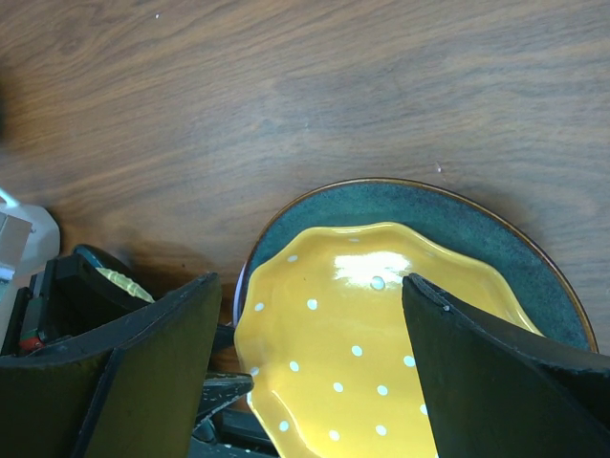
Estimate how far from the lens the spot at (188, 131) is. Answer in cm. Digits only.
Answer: 32.1
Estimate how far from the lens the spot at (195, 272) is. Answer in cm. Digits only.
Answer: 34.5
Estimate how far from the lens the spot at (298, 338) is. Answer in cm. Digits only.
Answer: 25.0
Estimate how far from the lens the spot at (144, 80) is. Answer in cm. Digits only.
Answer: 33.4
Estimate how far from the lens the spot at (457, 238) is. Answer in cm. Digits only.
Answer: 18.8
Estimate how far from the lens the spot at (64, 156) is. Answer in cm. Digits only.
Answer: 39.8
